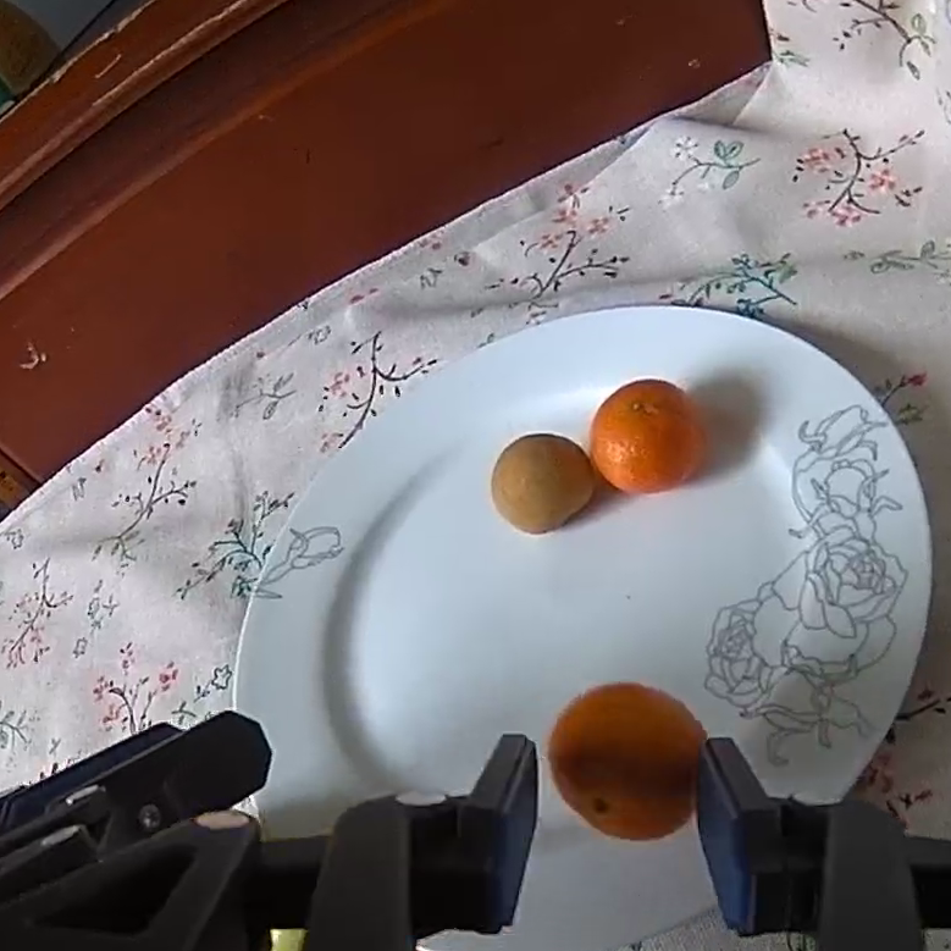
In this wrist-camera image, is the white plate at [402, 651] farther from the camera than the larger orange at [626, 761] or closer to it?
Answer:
farther
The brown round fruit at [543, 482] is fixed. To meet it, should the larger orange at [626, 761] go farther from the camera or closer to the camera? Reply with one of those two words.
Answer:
farther
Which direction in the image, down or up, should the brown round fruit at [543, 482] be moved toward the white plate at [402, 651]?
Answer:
down
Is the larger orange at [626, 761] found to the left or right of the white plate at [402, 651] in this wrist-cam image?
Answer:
right
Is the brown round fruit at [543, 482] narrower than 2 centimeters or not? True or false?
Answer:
false
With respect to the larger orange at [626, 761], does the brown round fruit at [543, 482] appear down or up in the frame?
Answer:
up
